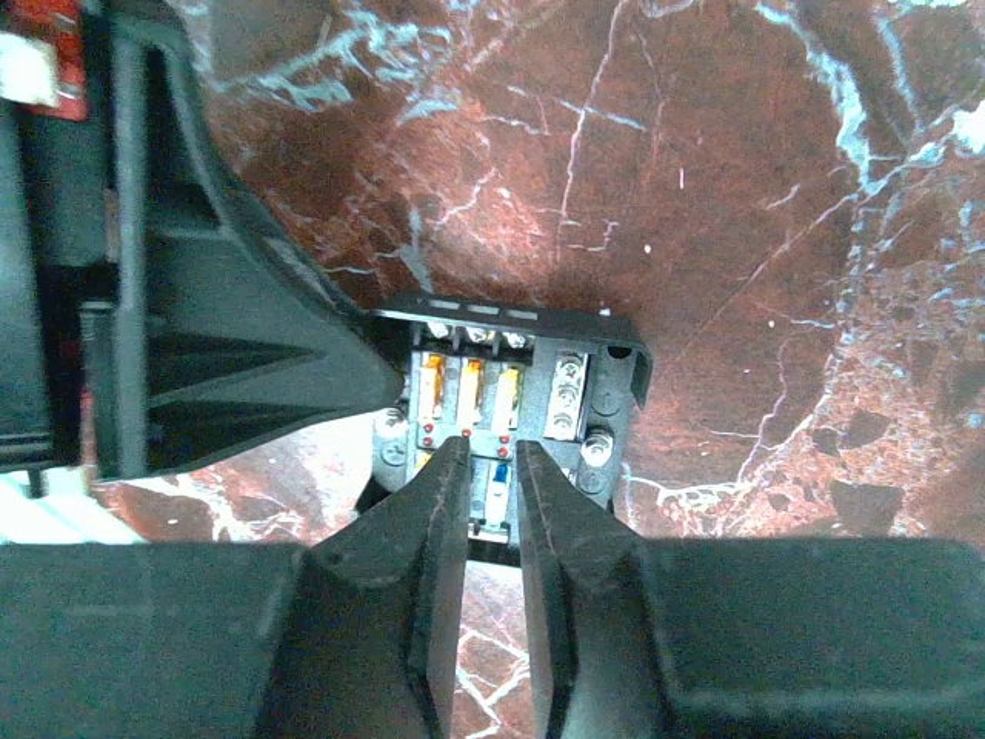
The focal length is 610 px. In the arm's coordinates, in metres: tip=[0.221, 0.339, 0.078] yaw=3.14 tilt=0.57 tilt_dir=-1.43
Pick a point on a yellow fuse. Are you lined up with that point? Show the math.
Yellow fuse: at (433, 362)
Spot straight below the gripper: (491, 392)
Offset right in the picture ≈ -0.017 m
Offset up in the picture ≈ 0.010 m
Picture right, in the arm's axes = (cos(yaw), sin(yaw)) = (cos(3.14), sin(3.14)) = (-1.000, 0.002)
Picture up, in the arm's axes = (-sin(yaw), cos(yaw)) = (-0.002, -1.000)
Move = offset right × picture right + offset up × picture up = -0.017 × (-1.000, 0.002) + 0.010 × (-0.002, -1.000) = (0.017, -0.010) m
Target = tip + move = (0.221, 0.339) + (0.017, -0.010) = (0.238, 0.329) m
Length of the move = √(0.017² + (-0.010)²) = 0.01972 m
Lined up (within 0.02 m)? 0.01972 < 0.02, so yes
